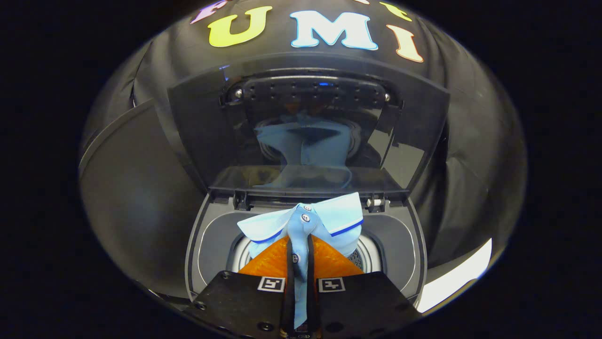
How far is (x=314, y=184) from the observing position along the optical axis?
22.9cm

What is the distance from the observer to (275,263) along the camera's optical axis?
0.277ft

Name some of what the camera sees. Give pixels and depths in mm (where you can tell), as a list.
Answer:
- light blue shirt [305,223]
- drum [242,254]: 234 mm
- lid [305,132]: 169 mm
- washing machine [213,245]: 205 mm

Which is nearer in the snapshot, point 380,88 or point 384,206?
point 380,88

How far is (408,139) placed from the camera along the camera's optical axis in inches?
6.52

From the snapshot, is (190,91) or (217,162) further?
(217,162)

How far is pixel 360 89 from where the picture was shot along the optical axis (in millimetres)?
126

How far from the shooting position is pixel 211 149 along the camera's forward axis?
18.5 centimetres

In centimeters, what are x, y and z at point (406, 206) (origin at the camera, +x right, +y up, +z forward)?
(18.4, -6.4, 23.2)

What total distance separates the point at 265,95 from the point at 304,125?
0.057m

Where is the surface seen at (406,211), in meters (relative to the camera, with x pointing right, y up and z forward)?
(0.181, -0.072, 0.226)

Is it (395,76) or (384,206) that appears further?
(384,206)

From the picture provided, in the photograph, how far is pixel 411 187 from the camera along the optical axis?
22.6cm

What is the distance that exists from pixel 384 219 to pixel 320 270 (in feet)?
0.646

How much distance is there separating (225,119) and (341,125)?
137 mm

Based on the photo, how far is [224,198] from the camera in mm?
247

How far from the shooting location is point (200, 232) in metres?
0.196

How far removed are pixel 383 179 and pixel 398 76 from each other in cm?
17.2
